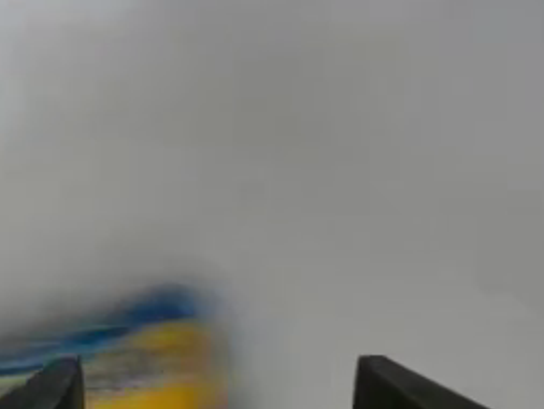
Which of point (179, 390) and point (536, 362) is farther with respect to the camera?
point (536, 362)

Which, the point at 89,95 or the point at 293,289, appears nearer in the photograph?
the point at 89,95

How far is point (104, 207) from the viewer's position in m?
0.209

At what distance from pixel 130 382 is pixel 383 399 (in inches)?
4.46

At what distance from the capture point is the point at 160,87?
20.0cm

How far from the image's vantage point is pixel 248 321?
0.748ft

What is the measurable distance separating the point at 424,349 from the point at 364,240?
47 millimetres

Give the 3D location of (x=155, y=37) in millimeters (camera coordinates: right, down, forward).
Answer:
(-33, -46, 196)

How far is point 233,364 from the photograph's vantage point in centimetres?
23.3

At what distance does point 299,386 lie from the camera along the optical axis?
0.239 m

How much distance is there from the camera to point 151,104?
20.1 cm

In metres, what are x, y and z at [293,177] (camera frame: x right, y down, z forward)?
(0.006, -0.008, 0.215)

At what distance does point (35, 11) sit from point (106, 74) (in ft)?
0.083

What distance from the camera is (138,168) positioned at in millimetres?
207

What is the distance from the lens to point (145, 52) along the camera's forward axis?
197 millimetres

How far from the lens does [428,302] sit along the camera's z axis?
0.235 meters

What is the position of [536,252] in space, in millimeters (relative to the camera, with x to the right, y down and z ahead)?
(82, 16, 234)

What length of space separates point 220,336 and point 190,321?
2.9 cm

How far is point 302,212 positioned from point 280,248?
0.044 ft

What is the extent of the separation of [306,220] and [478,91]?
0.061 m
